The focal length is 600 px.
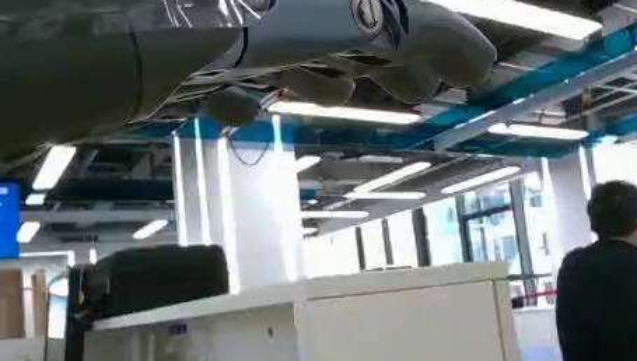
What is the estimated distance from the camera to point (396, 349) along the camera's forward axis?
1.428 feet

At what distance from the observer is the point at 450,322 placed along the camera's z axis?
46.3 cm

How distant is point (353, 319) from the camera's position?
16.66 inches

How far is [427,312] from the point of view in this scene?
1.492 ft

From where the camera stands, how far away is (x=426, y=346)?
0.447 metres
